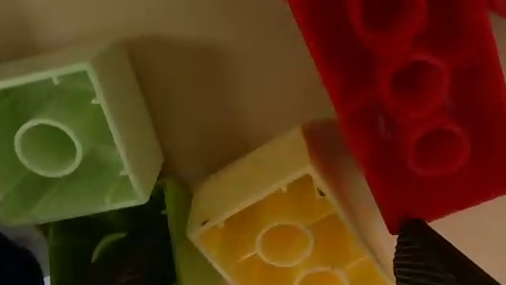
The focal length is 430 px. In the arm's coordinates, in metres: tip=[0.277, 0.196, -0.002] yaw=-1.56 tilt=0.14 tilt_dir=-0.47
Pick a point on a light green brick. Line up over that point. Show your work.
Light green brick: at (53, 135)
Where the gripper would land: (277, 229)
Gap right in the image ≈ -0.050 m
Gap up in the image ≈ 0.023 m
Image right, in the arm's axes = (cos(yaw), sin(yaw)) = (cos(-1.56), sin(-1.56)) = (0.011, -1.000)
Image up, in the arm's axes = (-sin(yaw), cos(yaw)) = (1.000, 0.011)
Move = gap right · image right + gap up · image up = -0.050 · (0.011, -1.000) + 0.023 · (1.000, 0.011) = (0.022, 0.050) m
New position = tip + move = (0.277, 0.196) + (0.022, 0.050) = (0.299, 0.246) m
Distance to move = √(0.022² + 0.050²) = 0.055 m
Lined up already (within 0.02 m)? 0.055 ≥ 0.02, so no
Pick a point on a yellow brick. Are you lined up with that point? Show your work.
Yellow brick: at (301, 263)
Where the gripper would land: (277, 229)
Gap right in the image ≈ 0.005 m
Gap up in the image ≈ -0.009 m
Image right, in the arm's axes = (cos(yaw), sin(yaw)) = (cos(-1.56), sin(-1.56)) = (0.011, -1.000)
Image up, in the arm's axes = (-sin(yaw), cos(yaw)) = (1.000, 0.011)
Move = gap right · image right + gap up · image up = 0.005 · (0.011, -1.000) + (-0.009) · (1.000, 0.011) = (-0.009, -0.005) m
New position = tip + move = (0.277, 0.196) + (-0.009, -0.005) = (0.268, 0.191) m
Distance to move = √((-0.009)² + (-0.005)²) = 0.010 m
Lined up (within 0.02 m)? 0.010 < 0.02, so yes
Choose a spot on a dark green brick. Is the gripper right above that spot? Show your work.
Dark green brick: at (196, 274)
Where the gripper would land: (277, 229)
Gap right in the image ≈ -0.021 m
Gap up in the image ≈ -0.017 m
Image right, in the arm's axes = (cos(yaw), sin(yaw)) = (cos(-1.56), sin(-1.56)) = (0.011, -1.000)
Image up, in the arm's axes = (-sin(yaw), cos(yaw)) = (1.000, 0.011)
Move = gap right · image right + gap up · image up = -0.021 · (0.011, -1.000) + (-0.017) · (1.000, 0.011) = (-0.017, 0.021) m
New position = tip + move = (0.277, 0.196) + (-0.017, 0.021) = (0.260, 0.217) m
Distance to move = √((-0.017)² + 0.021²) = 0.027 m
Lined up (within 0.02 m)? 0.027 ≥ 0.02, so no
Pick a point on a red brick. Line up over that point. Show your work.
Red brick: at (424, 63)
Where the gripper would land: (277, 229)
Gap right in the image ≈ 0.029 m
Gap up in the image ≈ 0.040 m
Image right, in the arm's axes = (cos(yaw), sin(yaw)) = (cos(-1.56), sin(-1.56)) = (0.011, -1.000)
Image up, in the arm's axes = (-sin(yaw), cos(yaw)) = (1.000, 0.011)
Move = gap right · image right + gap up · image up = 0.029 · (0.011, -1.000) + 0.040 · (1.000, 0.011) = (0.040, -0.029) m
New position = tip + move = (0.277, 0.196) + (0.040, -0.029) = (0.317, 0.167) m
Distance to move = √(0.040² + (-0.029)²) = 0.049 m
Lined up already (within 0.02 m)? 0.049 ≥ 0.02, so no
